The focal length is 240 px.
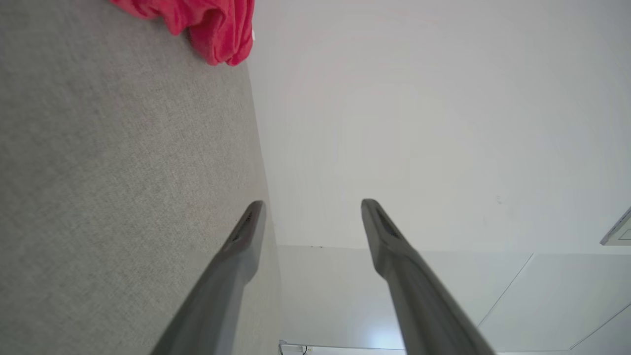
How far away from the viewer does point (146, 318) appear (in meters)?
0.158

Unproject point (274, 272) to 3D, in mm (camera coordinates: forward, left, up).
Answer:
(490, 78, -211)

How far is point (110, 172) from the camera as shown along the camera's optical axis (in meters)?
0.130

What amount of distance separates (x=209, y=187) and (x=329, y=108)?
245 mm

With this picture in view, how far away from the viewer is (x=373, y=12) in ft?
1.088

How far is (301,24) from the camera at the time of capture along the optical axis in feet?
1.137

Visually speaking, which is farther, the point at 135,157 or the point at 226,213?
the point at 226,213

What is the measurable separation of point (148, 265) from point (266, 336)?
0.355m

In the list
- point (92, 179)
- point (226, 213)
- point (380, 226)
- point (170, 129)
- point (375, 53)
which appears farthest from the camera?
point (375, 53)

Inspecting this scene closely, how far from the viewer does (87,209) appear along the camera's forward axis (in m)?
0.119

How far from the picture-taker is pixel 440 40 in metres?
0.342

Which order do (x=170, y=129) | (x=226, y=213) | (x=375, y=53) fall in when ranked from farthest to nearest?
(x=375, y=53) → (x=226, y=213) → (x=170, y=129)

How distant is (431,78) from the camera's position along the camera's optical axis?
367 mm

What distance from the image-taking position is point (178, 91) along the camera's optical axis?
184 mm

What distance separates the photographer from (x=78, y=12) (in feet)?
0.361

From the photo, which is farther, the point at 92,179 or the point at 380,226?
the point at 92,179

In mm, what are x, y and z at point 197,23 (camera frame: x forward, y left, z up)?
(170, 82, 104)

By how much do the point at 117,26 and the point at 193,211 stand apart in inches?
5.41

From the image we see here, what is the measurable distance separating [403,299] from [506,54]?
1.407 feet

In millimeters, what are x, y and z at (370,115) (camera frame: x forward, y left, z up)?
(402, -94, 90)

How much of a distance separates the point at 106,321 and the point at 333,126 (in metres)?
0.361

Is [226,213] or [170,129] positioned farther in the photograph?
[226,213]

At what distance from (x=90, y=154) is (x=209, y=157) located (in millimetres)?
108
